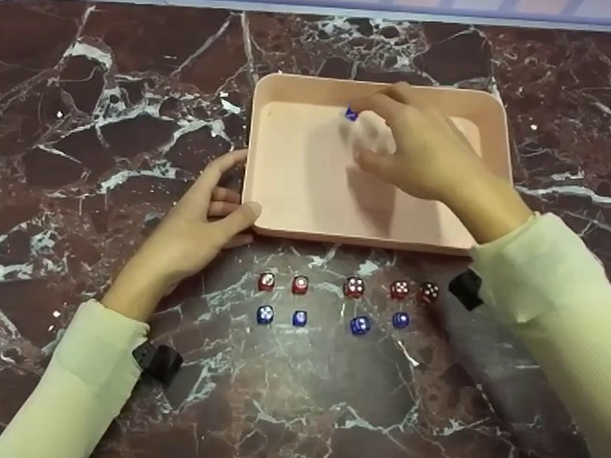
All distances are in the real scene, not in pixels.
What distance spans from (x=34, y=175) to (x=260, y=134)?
0.856 feet

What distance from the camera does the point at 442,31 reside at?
2.093 ft

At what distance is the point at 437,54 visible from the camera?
623 millimetres

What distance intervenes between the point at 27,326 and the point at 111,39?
0.364 meters

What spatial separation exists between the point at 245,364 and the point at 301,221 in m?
0.160

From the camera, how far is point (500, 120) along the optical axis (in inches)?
21.46

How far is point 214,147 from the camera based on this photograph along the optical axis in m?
0.538

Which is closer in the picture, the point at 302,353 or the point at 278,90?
the point at 302,353

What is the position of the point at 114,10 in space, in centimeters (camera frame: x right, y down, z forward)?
(-24.5, -28.2, 58.5)

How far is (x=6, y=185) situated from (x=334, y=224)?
364mm

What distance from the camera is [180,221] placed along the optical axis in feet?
1.342

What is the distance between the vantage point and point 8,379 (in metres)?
0.417

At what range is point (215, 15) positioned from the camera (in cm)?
60.5

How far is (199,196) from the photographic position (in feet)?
1.436

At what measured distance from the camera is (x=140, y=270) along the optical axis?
1.229 ft

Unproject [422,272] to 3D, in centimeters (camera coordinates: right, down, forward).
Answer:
(11.8, 4.4, 51.4)

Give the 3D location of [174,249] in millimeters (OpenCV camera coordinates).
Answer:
(-110, 18, 391)

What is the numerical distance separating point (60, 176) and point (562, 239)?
1.564ft

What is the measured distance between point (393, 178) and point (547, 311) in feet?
0.523
